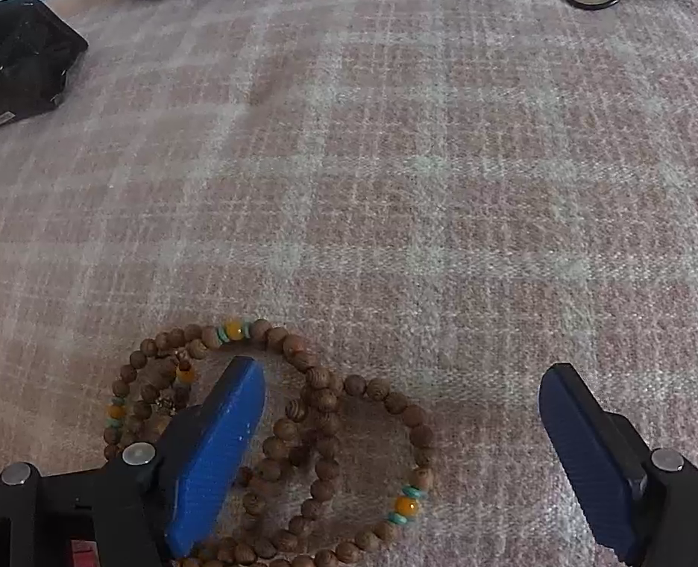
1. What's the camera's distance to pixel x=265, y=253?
Approximately 6.5 in
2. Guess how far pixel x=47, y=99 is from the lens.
Approximately 9.7 in
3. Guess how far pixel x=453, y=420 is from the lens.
Approximately 5.0 in
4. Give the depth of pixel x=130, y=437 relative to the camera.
Approximately 5.5 in
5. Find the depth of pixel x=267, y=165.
Approximately 7.2 in
